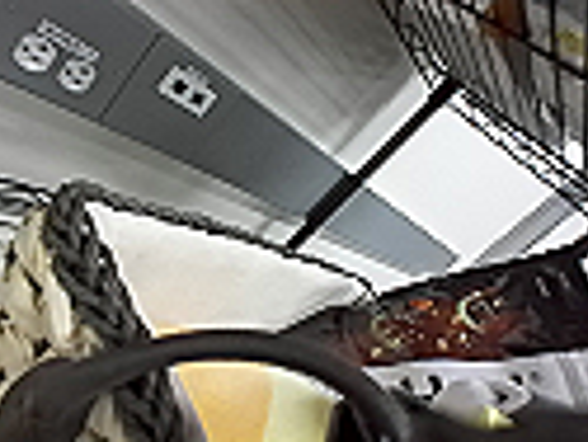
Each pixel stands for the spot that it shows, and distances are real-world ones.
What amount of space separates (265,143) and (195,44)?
0.167m

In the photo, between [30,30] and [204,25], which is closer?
[30,30]

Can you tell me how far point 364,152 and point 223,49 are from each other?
394 mm

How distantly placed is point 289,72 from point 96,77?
27.8 cm

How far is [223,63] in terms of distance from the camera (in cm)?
55.0

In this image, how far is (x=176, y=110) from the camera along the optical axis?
0.505 metres

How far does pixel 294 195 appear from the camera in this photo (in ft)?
2.445

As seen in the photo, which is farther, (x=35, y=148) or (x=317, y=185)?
(x=317, y=185)

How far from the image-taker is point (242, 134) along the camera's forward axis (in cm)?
58.7

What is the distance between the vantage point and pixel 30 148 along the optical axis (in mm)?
501

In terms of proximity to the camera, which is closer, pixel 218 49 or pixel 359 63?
pixel 218 49

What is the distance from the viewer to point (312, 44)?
604mm

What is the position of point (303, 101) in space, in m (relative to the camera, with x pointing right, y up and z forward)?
(0.015, 0.188, 0.668)

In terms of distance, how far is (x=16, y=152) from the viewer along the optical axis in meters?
0.495

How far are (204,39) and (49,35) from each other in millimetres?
180

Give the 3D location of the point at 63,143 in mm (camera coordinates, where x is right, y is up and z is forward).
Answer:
(-283, 95, 517)

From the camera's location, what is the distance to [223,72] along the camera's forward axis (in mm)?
505
